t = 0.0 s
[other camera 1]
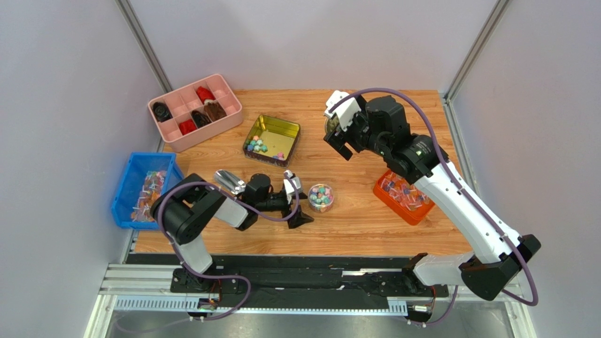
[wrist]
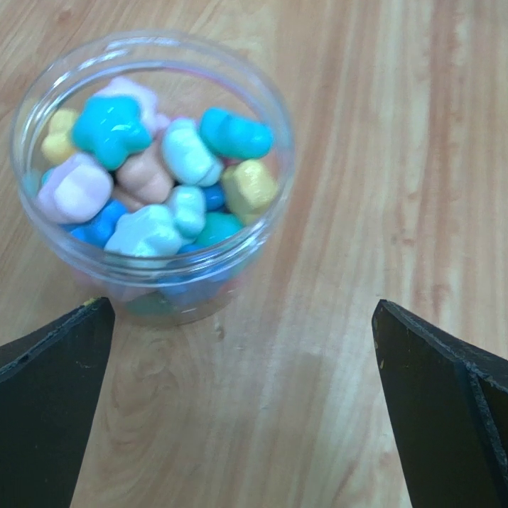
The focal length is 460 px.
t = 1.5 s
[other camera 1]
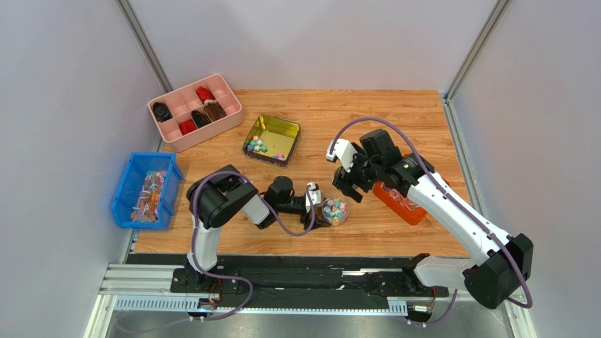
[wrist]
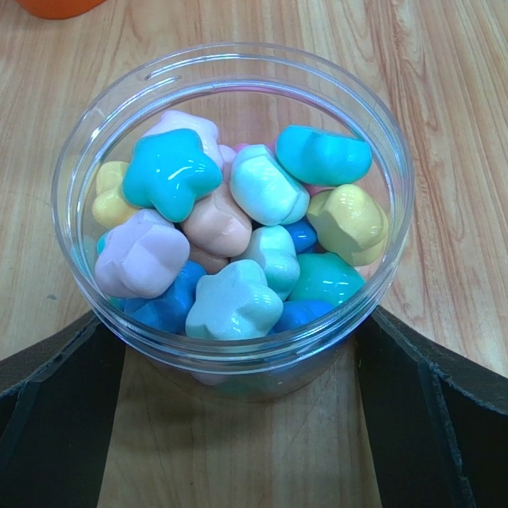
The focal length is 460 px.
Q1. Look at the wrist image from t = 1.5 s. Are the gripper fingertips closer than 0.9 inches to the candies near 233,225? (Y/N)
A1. N

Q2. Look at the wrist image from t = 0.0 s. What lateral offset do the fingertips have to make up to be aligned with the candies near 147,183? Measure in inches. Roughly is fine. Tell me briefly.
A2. 1 inch left.

